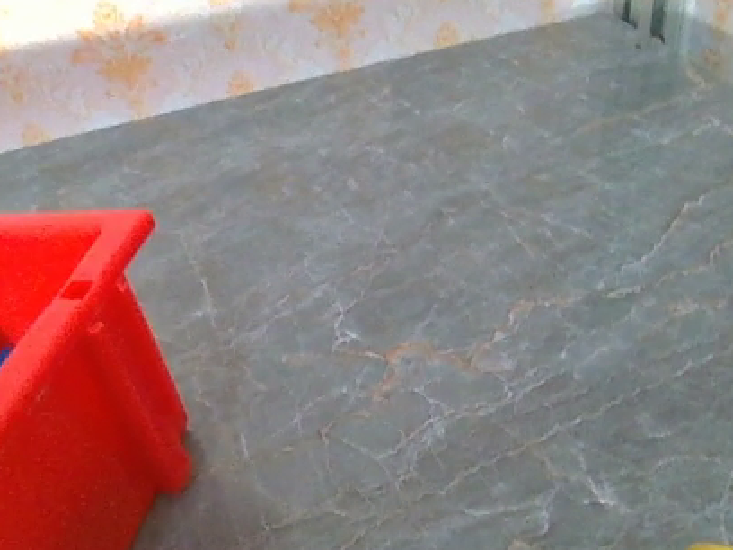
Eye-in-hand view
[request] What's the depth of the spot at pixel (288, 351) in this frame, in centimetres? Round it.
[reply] 25 centimetres
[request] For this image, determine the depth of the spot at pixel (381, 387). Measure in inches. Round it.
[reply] 9 inches
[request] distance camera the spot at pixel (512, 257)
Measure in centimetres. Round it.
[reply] 28 centimetres
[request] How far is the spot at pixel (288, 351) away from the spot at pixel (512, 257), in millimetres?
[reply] 95 millimetres
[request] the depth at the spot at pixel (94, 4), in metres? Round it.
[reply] 0.43 metres
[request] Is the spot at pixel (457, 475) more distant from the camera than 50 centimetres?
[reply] no
